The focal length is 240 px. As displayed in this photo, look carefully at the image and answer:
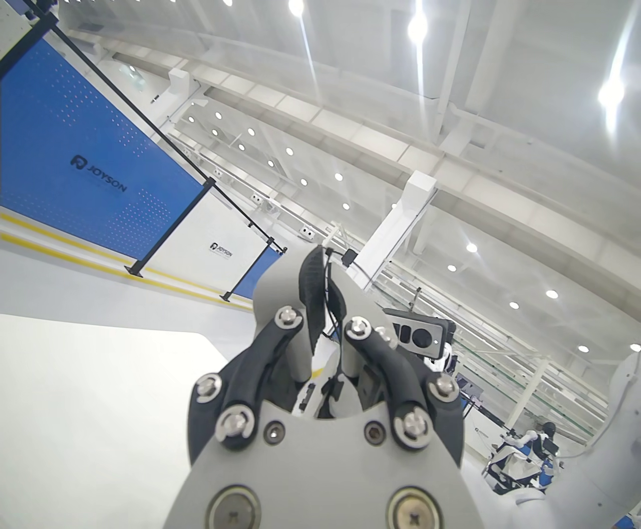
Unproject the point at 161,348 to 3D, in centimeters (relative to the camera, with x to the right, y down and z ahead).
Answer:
(-37.0, 19.1, 53.0)

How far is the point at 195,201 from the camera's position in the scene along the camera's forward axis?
2.21 m

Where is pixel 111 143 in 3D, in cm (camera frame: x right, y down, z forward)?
(-143.0, -81.6, 152.1)

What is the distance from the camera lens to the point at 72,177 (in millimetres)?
1457

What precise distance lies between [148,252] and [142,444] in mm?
2302

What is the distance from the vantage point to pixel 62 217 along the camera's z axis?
1.53 metres

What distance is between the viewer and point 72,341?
1.229 ft

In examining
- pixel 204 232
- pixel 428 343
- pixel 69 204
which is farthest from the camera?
pixel 204 232

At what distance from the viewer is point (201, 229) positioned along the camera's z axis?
2564mm

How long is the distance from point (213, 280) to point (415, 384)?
3359mm

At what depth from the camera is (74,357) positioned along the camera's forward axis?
351 mm

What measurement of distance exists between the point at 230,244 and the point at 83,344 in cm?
272.1

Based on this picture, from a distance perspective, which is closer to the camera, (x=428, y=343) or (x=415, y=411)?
(x=415, y=411)

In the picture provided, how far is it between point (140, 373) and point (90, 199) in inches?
73.98

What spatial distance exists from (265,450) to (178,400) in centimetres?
50.3

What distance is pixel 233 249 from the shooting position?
303.9 centimetres

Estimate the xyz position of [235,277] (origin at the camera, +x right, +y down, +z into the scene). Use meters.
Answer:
(-1.234, 0.181, 3.346)

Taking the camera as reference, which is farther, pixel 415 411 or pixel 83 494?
pixel 83 494

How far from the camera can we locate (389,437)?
2.24 inches

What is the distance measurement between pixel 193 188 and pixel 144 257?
775 mm

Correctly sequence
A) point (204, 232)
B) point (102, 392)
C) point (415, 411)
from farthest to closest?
1. point (204, 232)
2. point (102, 392)
3. point (415, 411)

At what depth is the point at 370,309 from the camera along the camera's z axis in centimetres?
10.2

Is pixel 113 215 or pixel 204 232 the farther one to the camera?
pixel 204 232
